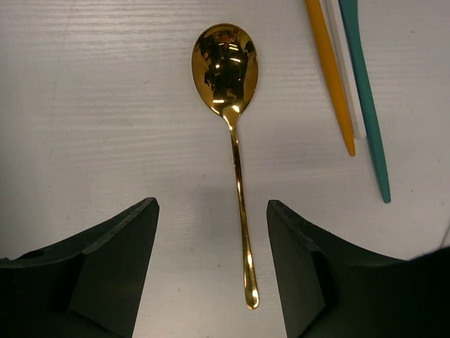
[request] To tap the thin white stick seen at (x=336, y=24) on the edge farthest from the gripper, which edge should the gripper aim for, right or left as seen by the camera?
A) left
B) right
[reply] B
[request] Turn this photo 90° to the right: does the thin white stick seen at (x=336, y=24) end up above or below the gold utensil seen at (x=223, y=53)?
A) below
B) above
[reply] A
